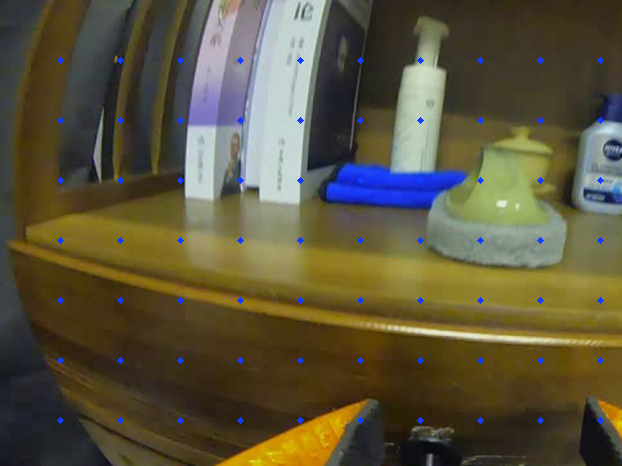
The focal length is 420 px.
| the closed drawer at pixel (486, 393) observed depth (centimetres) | 13.1 |
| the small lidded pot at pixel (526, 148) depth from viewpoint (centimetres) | 34.0 |
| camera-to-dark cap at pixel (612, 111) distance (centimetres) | 31.1 |
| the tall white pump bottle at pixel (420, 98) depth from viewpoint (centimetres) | 36.0 |
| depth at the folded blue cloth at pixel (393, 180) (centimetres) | 32.4 |
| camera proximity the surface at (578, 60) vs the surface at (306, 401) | surface at (306, 401) |
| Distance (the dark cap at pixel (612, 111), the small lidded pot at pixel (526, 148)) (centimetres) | 10.2 |
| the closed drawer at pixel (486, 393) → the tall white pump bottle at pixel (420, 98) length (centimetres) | 31.1 |
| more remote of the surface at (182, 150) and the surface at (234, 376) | surface at (182, 150) |
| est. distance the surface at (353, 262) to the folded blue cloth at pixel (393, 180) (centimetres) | 15.4 |
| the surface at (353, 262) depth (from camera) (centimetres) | 19.1 |
